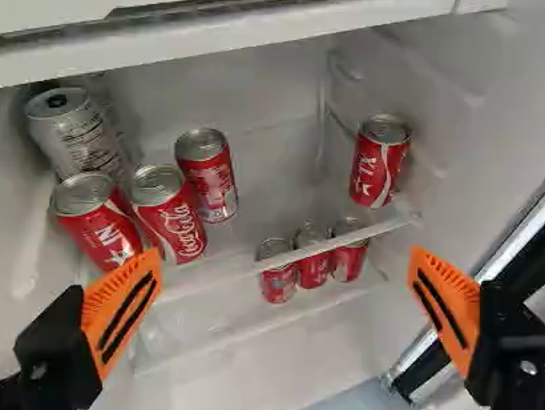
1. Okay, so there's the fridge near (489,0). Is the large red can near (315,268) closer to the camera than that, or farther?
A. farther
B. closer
A
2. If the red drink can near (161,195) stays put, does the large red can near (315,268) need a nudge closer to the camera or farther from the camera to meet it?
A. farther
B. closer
B
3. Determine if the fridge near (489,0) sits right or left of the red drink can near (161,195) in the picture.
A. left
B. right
B
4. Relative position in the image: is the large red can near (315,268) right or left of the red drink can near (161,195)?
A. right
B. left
A
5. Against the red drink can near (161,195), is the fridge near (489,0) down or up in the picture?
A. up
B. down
A
